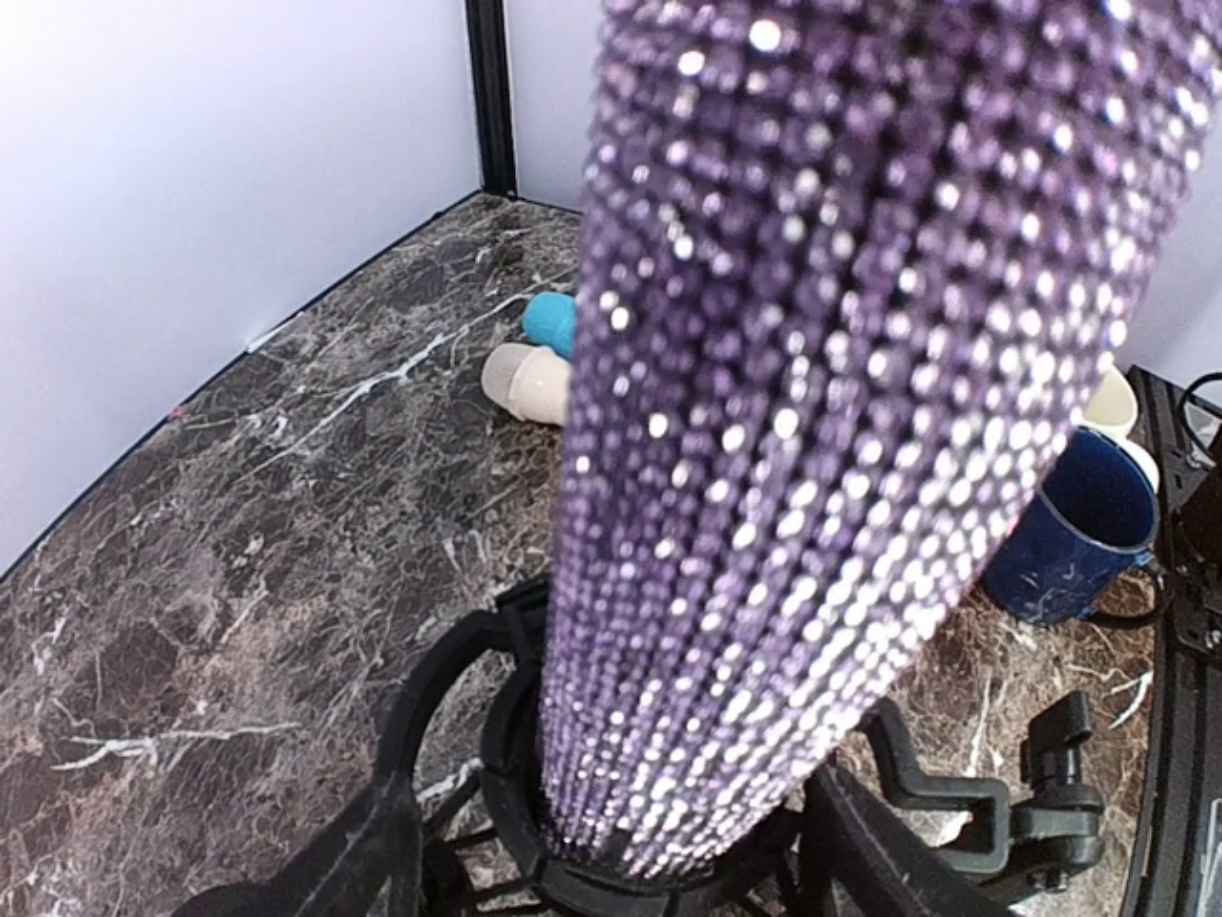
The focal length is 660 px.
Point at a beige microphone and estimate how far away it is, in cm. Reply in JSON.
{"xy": [524, 381], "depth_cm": 39.9}
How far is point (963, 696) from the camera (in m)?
0.29
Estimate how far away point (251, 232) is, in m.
0.49
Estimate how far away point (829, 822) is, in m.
0.07
